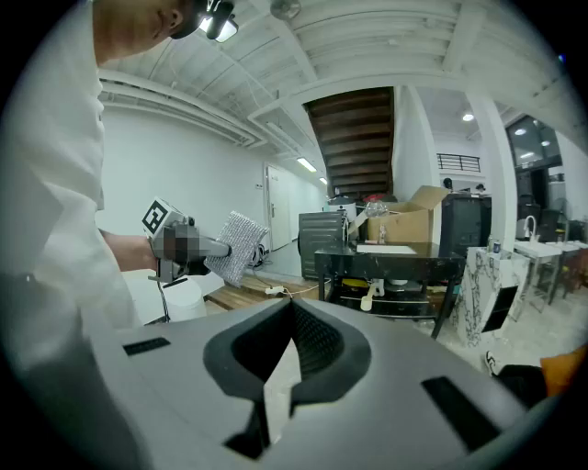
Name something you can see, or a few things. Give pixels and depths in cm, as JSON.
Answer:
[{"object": "scrubber", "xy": [238, 245], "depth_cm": 24.4}]

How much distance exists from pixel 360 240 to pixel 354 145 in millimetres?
1854

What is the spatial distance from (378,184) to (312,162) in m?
2.002

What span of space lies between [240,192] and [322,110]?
6.367 feet

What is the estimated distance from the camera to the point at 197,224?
1.687 m

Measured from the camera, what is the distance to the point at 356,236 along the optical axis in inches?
57.45

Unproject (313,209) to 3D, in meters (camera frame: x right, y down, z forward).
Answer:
(0.712, -0.827, 5.217)

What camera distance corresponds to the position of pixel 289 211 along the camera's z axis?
391.0 centimetres

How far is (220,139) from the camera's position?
188.5cm

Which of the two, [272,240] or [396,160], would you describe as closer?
[396,160]

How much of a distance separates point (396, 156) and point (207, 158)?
332.4cm

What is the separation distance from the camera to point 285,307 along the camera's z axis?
0.098m

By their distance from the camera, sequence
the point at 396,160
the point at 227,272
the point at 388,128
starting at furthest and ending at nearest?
the point at 396,160 > the point at 388,128 > the point at 227,272

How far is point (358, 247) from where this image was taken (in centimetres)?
109.3

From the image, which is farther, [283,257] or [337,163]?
[283,257]

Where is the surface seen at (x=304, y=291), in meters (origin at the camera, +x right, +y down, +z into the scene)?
(0.114, 0.725, 1.585)

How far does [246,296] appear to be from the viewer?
1.730 metres

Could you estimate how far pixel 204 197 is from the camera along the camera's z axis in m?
1.770
